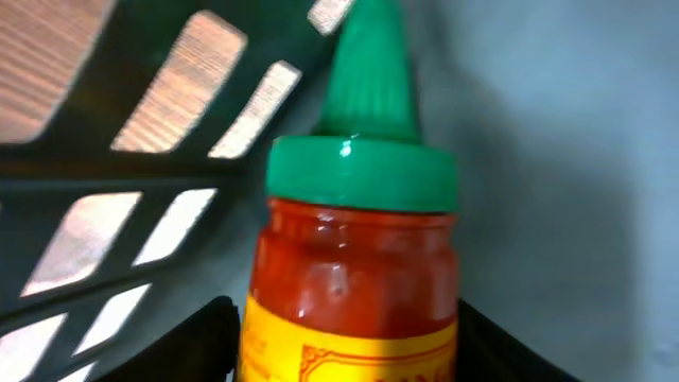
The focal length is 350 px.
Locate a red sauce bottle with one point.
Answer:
(355,287)

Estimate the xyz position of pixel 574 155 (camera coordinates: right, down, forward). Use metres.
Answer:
(0.064, -0.010, 0.093)

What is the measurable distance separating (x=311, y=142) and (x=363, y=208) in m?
0.02

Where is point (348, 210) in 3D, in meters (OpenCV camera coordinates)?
(0.002, 0.004, 0.066)

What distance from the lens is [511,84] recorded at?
94 millimetres

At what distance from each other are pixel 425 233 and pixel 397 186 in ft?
0.04

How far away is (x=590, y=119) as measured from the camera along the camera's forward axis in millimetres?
91

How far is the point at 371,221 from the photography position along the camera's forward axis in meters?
0.07

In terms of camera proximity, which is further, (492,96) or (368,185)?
(492,96)

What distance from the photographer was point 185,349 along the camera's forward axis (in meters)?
0.07

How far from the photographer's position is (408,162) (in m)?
0.07

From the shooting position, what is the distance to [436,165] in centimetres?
7.0

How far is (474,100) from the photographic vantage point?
9.7 centimetres

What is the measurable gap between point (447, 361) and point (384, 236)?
28mm

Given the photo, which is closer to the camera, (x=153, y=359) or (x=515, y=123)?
(x=153, y=359)

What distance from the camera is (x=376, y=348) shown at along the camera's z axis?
0.06 metres
